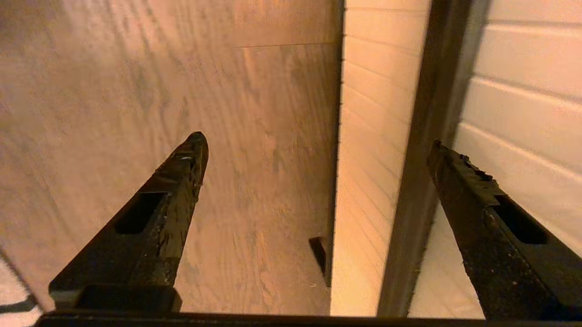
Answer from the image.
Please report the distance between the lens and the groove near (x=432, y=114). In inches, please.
5.8 in
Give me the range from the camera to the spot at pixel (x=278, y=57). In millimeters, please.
356 mm
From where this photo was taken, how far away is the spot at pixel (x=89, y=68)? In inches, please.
12.3 in
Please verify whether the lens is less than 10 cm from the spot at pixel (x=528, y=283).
yep
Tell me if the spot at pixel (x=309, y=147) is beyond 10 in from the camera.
yep
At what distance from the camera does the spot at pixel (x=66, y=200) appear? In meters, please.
0.372 m
